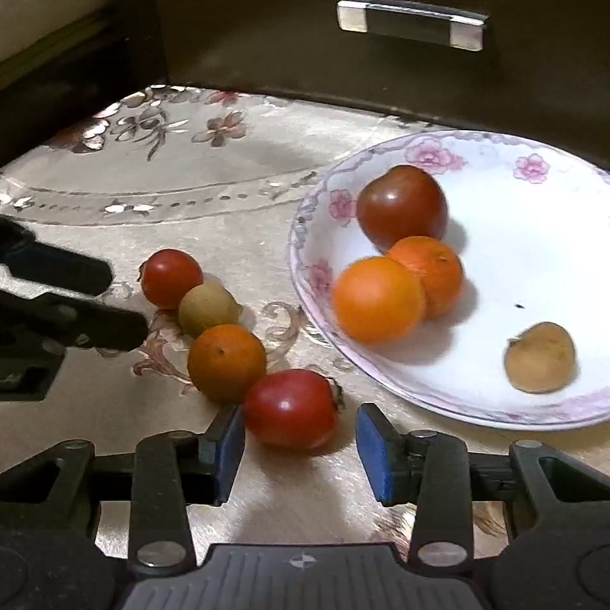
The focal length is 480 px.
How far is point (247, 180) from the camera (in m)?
0.286
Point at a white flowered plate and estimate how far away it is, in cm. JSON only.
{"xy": [552, 237], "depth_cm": 21.8}
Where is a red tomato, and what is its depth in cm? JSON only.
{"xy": [290, 409], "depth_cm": 15.4}
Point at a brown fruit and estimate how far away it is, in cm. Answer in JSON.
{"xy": [405, 202], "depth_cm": 19.9}
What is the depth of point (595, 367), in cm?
16.1
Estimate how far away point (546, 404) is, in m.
0.150
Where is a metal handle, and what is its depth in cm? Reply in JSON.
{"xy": [398, 19], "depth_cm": 23.9}
